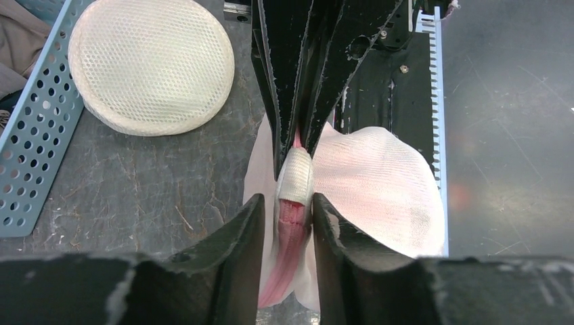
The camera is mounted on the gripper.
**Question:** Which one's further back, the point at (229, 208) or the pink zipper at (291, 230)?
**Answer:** the point at (229, 208)

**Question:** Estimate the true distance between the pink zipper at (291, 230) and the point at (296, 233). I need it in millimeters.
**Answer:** 3 millimeters

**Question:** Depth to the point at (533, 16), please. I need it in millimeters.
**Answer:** 410 millimeters

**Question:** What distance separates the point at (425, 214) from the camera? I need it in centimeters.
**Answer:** 18.5 centimeters

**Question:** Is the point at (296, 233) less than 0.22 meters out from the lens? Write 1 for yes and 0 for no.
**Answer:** 1

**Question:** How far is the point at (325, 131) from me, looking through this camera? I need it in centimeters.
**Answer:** 20.8 centimeters

